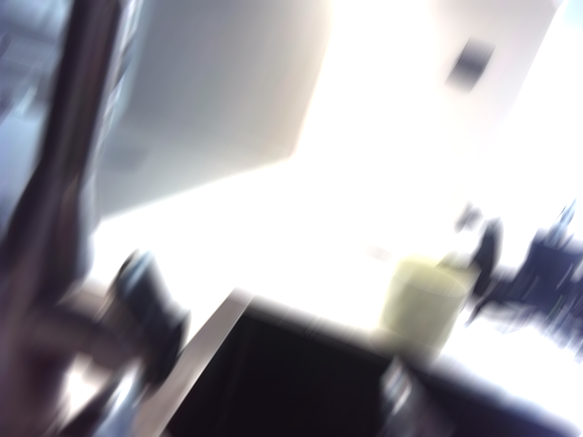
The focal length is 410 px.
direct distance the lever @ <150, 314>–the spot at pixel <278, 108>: 83.5 centimeters.
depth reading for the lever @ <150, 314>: 15.4 centimeters.
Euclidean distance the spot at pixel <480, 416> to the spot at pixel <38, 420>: 39.9 centimeters.
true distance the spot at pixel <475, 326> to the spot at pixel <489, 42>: 94.0 centimeters.
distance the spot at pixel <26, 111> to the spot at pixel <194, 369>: 21.3 centimeters.
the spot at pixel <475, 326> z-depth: 61.6 centimeters.
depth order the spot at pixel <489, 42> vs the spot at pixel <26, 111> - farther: The spot at pixel <489, 42>.
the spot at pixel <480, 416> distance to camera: 42.7 centimeters.
